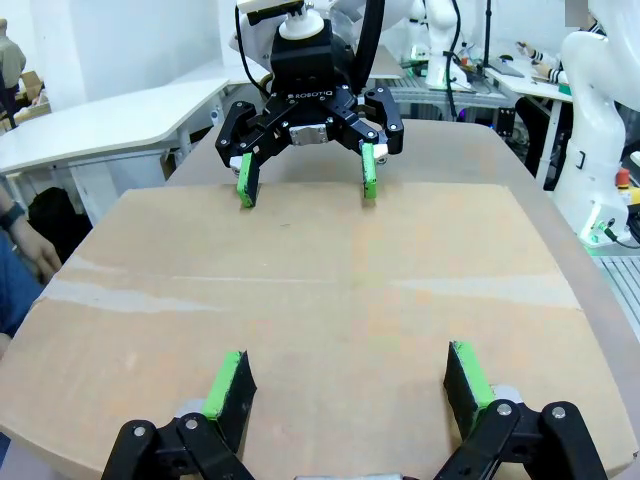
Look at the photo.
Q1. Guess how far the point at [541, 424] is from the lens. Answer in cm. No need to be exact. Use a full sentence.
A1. Relative to the camera, the point at [541, 424] sits at a depth of 8 centimeters.

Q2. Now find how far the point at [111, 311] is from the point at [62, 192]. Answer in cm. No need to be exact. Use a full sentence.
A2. As the crow flies, the point at [62, 192] to the point at [111, 311] is 201 centimeters.

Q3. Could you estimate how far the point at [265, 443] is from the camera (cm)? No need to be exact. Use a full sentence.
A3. The point at [265, 443] appears at a camera distance of 12 centimeters.

